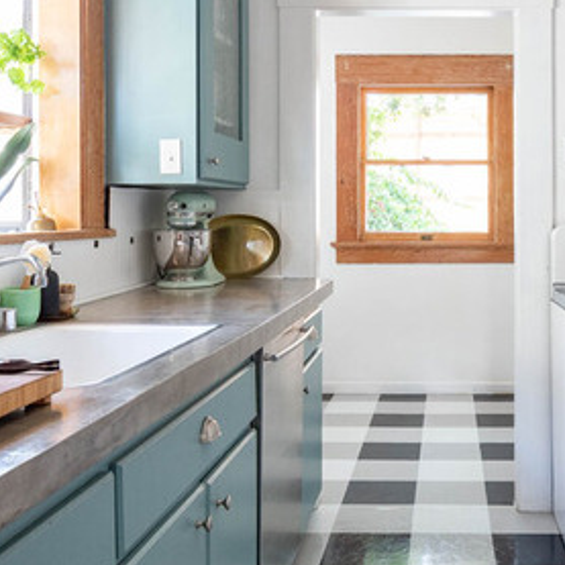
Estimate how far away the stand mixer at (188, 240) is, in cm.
273.8
